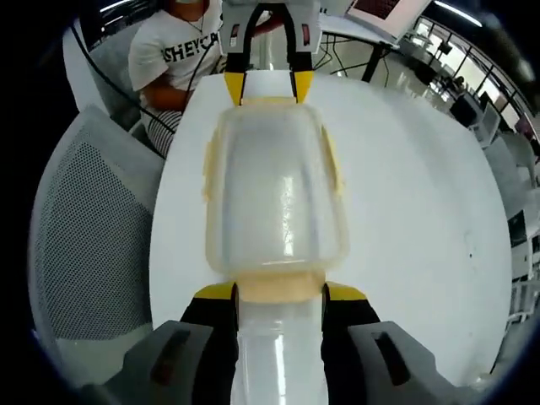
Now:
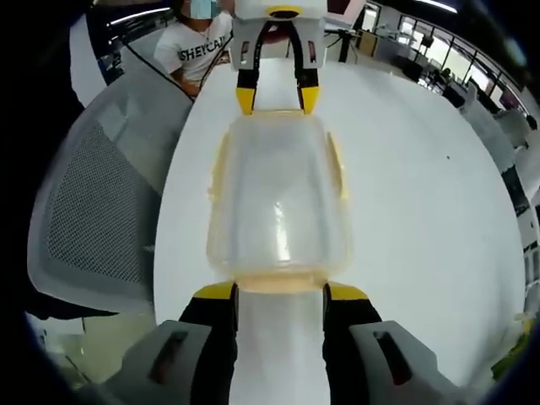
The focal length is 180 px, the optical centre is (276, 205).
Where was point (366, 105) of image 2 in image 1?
[408, 186]
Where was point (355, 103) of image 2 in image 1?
[396, 183]
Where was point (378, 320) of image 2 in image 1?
on the gripper
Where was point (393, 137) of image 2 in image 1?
[428, 246]
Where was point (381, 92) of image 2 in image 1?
[422, 146]
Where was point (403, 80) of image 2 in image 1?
[436, 112]
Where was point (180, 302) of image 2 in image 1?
out of view
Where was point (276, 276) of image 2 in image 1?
moved
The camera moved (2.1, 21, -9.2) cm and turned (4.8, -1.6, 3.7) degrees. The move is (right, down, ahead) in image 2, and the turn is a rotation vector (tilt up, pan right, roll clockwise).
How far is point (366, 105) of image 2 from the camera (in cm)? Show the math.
In image 1: (408, 186)
Lens distortion: too large to triangulate
Depth by eye: about 34.1 cm
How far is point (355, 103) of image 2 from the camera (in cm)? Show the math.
In image 1: (396, 183)
Lens distortion: too large to triangulate
Depth by eye: about 34.1 cm
